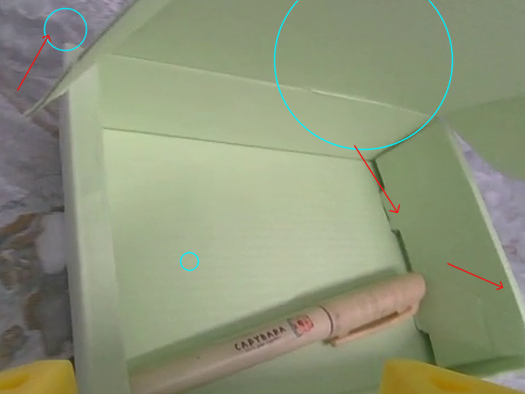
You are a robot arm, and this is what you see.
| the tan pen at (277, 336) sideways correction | 1.7cm right. |
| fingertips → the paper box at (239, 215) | 9.6cm. |
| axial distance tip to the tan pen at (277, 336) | 5.7cm. |
